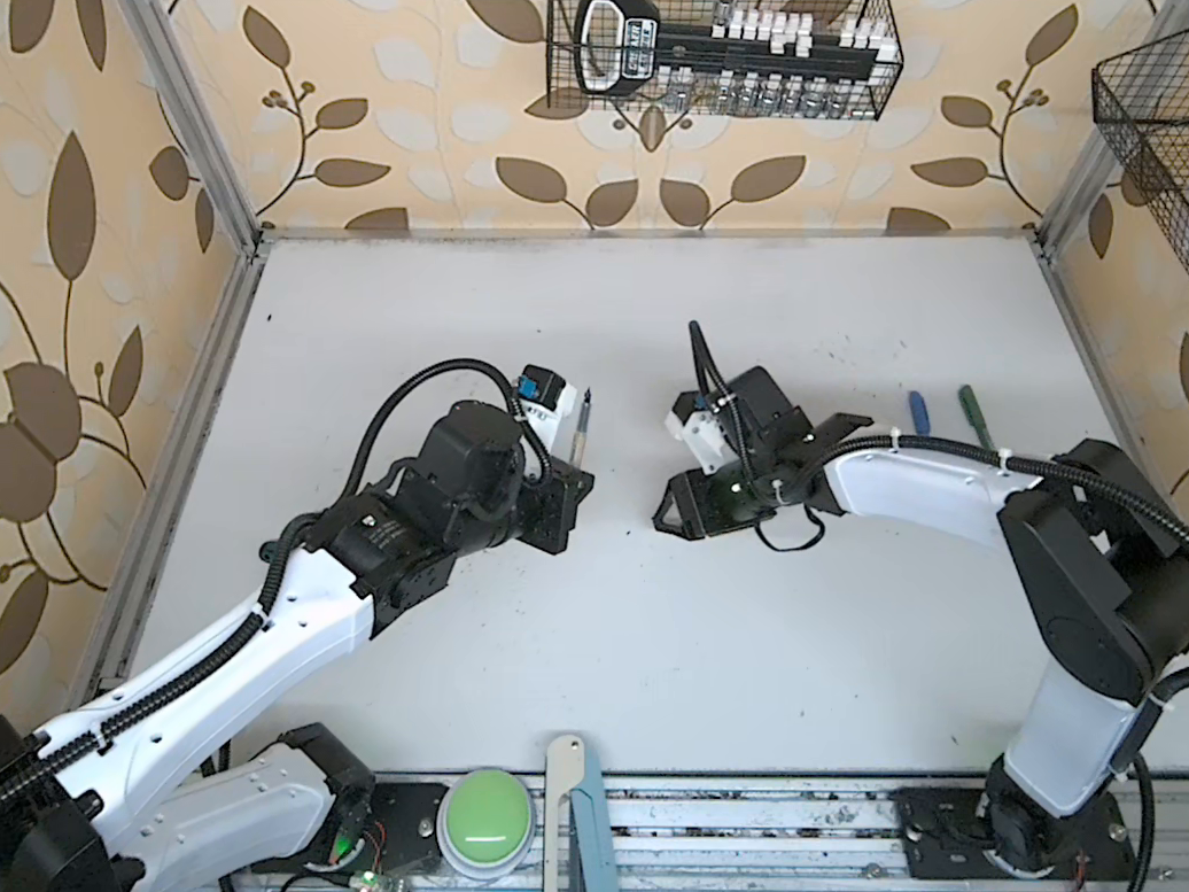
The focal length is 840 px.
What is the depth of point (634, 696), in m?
0.834
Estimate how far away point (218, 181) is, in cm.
117.6
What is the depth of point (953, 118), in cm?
111.0
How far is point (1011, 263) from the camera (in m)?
1.201
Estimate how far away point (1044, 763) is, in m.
0.621
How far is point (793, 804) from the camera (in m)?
0.771
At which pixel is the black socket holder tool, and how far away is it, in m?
(621, 46), 0.853 m
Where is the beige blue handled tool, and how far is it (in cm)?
(565, 755), 76.1 cm
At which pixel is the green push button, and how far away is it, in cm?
(487, 815), 73.9 cm
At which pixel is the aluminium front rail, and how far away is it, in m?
(708, 837), 0.758 m
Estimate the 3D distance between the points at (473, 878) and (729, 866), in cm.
22.2
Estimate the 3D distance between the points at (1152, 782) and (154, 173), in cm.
119.8
